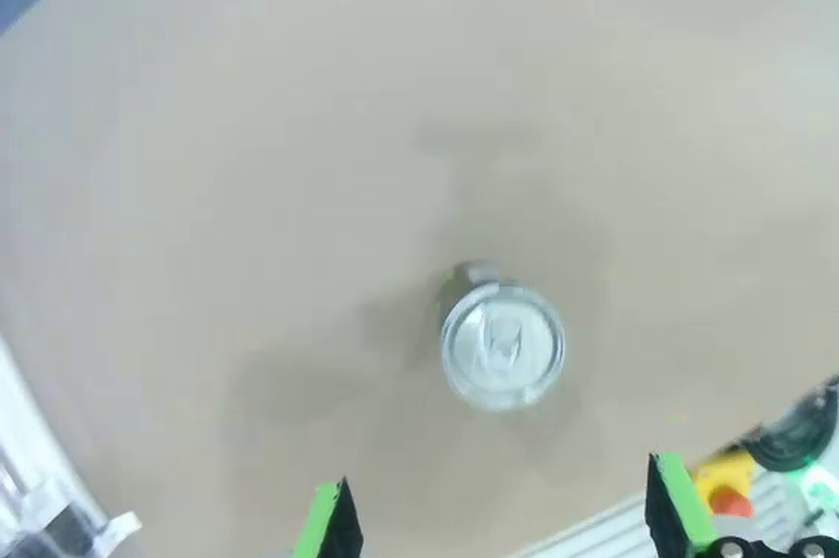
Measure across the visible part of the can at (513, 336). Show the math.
Actual size: about 5.2 cm
Opposite edges: (441, 336), (563, 336)
Size in pixels = 563 - 441 = 122 px
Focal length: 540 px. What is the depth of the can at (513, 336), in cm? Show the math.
Depth = focal length * actual size / size in pixels = 540 * 5.2 / 122 = 23.0 cm
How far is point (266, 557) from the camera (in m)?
0.390
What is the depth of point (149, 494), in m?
0.370
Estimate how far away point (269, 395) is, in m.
0.363
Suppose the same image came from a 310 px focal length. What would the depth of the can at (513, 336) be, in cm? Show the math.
Depth = focal length * actual size / size in pixels = 310 * 5.2 / 122 = 13.2 cm
